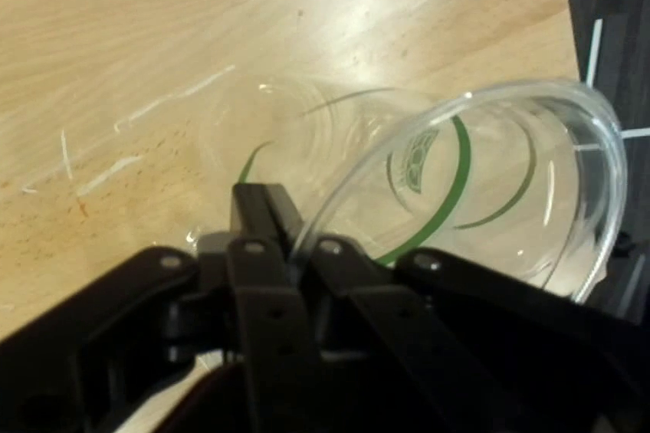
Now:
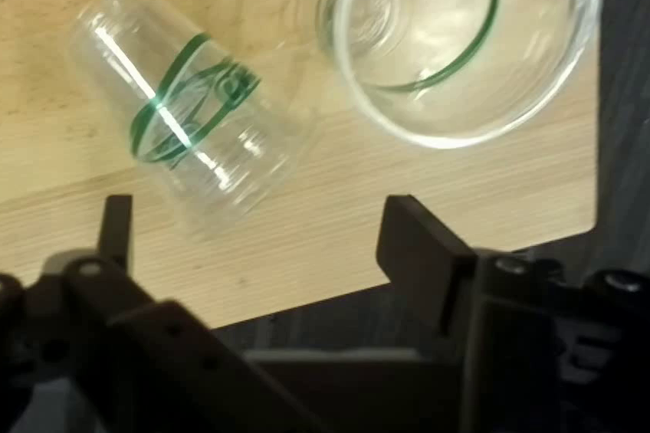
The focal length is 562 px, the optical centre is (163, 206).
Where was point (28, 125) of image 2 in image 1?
hidden
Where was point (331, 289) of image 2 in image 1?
hidden
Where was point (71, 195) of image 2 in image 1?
hidden
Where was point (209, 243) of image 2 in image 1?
hidden
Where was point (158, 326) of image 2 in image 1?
on the gripper
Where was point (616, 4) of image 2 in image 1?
hidden
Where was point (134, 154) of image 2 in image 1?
hidden
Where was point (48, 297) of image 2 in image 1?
on the gripper
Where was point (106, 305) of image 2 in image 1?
on the gripper
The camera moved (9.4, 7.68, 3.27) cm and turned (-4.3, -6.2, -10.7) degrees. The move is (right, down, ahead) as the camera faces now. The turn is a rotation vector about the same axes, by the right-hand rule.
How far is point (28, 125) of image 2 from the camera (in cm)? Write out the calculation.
In image 1: hidden, so can't triangulate
Estimated depth ≈ 32.6 cm
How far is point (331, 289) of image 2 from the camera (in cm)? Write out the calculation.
In image 1: hidden, so can't triangulate
Estimated depth ≈ 37.2 cm
